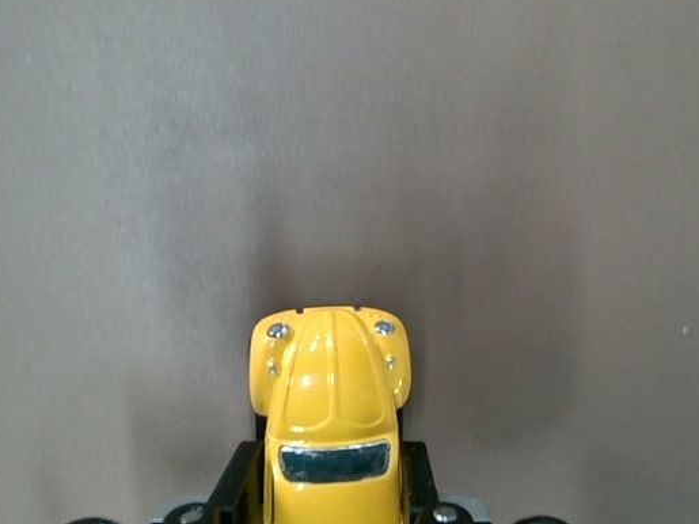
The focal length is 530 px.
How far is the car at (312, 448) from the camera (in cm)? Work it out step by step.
Real size ≈ 3.4 cm
Edge pixels: (263, 448), (399, 448)
Size in the image = 399 - 263 = 136 px
Distance = focal length · real size / size in the image = 530 · 3.4 / 136 = 13.2 cm
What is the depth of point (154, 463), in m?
0.163
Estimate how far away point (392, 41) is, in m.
0.160
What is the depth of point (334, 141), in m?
0.160
